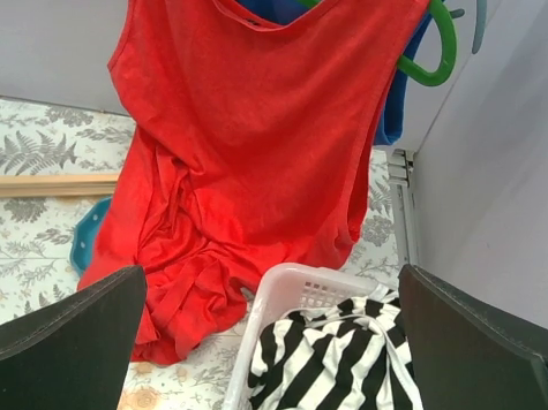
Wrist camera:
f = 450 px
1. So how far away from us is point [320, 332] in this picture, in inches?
19.7 in
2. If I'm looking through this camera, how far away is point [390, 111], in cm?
46.5 cm
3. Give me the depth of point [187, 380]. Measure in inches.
21.2 in
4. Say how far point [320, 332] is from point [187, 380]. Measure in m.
0.175 m
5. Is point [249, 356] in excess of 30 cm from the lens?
Yes
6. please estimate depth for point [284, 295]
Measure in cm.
53.4 cm
